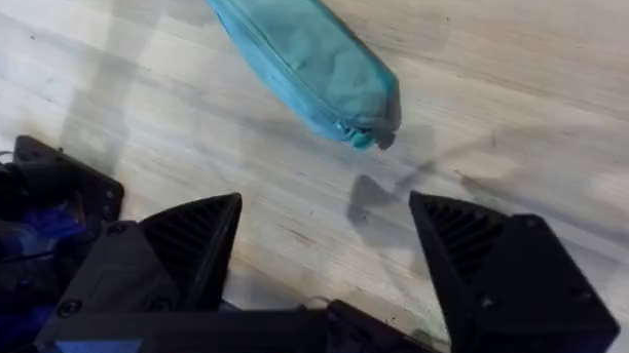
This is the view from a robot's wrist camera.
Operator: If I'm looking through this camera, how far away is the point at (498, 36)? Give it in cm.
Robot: 30.5 centimetres
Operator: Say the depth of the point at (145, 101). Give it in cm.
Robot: 45.3 centimetres
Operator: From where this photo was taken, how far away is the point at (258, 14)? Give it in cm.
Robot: 28.4 centimetres
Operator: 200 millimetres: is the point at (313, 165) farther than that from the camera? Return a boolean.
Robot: true
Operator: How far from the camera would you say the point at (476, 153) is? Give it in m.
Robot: 0.321 metres
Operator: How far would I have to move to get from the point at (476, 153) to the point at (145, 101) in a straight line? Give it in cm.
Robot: 37.4 centimetres
